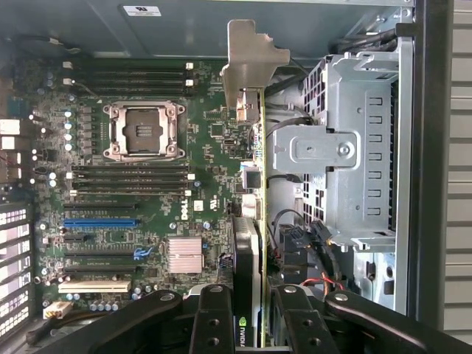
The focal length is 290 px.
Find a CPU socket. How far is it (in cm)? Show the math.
Location: (143, 125)
Opposite edges: (109, 131), (177, 131)
Size in pixels = 177 - 109 = 68 px
Physical size ~ 8.5 cm
Distance = focal length * physical size / size in pixels = 290 * 8.5 / 68 = 36.2 cm
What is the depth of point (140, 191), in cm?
36.8
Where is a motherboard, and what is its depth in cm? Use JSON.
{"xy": [141, 153], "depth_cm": 36.5}
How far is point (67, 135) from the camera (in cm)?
35.7
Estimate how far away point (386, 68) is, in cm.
25.8
